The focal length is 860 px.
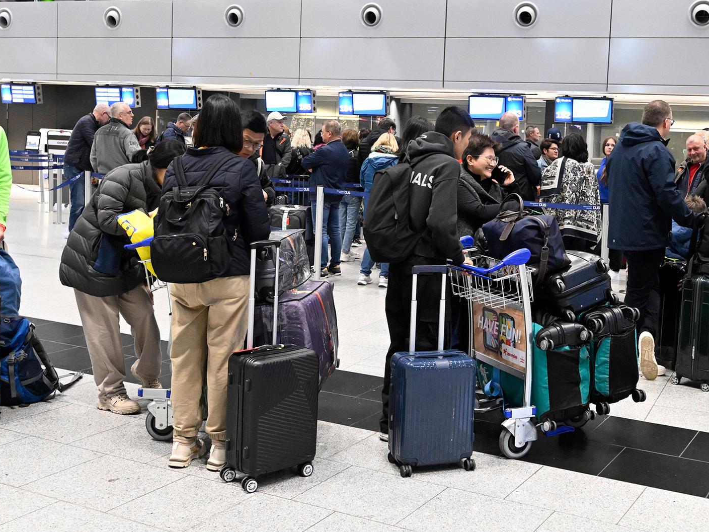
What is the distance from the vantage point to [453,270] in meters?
4.32

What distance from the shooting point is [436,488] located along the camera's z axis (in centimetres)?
384

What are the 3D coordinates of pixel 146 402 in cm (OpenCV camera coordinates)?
(-116, 77, 510)

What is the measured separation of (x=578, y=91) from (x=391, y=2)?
13.4ft

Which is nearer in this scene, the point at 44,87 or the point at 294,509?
the point at 294,509

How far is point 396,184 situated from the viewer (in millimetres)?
4251

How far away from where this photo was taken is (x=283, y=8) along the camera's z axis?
57.9 feet

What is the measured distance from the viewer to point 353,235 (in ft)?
37.0

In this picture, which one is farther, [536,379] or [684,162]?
[684,162]

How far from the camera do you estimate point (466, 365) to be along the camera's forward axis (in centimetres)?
398

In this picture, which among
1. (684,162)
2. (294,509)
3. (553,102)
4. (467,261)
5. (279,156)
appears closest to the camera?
(294,509)

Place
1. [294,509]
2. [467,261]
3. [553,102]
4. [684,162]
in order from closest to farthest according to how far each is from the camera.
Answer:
[294,509]
[467,261]
[684,162]
[553,102]

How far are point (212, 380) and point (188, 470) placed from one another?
0.42m

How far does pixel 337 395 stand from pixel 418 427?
4.57 ft

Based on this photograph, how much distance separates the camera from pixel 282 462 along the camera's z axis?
387 centimetres

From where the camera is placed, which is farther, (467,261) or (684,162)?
(684,162)

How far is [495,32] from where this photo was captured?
15541 millimetres

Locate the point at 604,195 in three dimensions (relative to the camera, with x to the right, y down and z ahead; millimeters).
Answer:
(3024, -854, 10168)

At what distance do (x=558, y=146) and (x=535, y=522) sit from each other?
23.0 ft

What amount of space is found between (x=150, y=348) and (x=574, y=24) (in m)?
12.1

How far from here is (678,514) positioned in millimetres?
3510

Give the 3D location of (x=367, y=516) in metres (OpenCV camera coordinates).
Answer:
(0.06, 1.01, 3.54)

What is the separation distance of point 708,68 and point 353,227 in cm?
727
